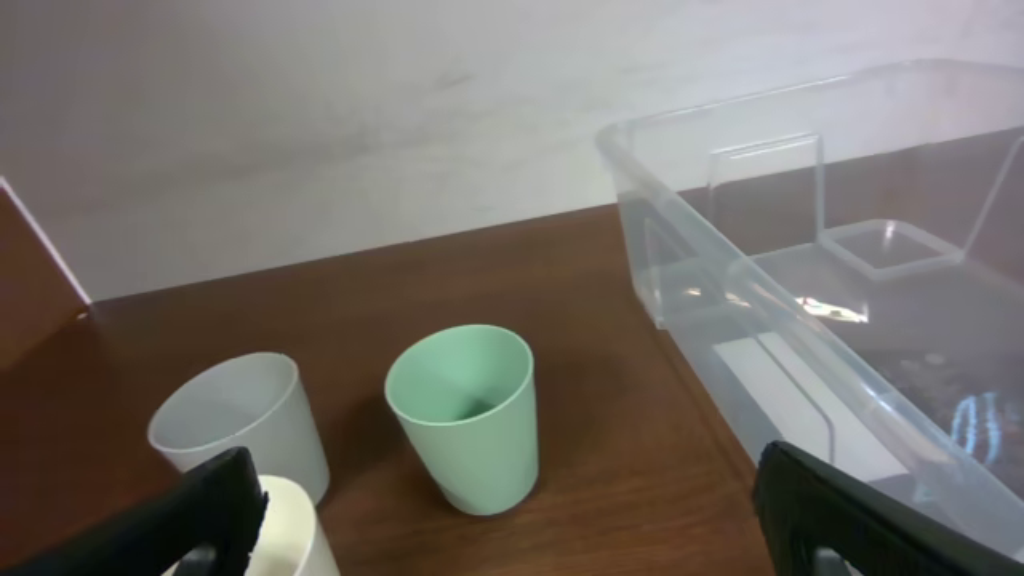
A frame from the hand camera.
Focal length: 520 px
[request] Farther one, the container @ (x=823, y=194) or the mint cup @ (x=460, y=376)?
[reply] container
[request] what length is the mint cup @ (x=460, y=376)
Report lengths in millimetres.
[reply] 100
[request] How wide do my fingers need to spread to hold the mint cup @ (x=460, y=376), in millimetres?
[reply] 65
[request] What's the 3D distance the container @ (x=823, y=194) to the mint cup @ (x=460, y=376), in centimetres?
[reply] 34.8
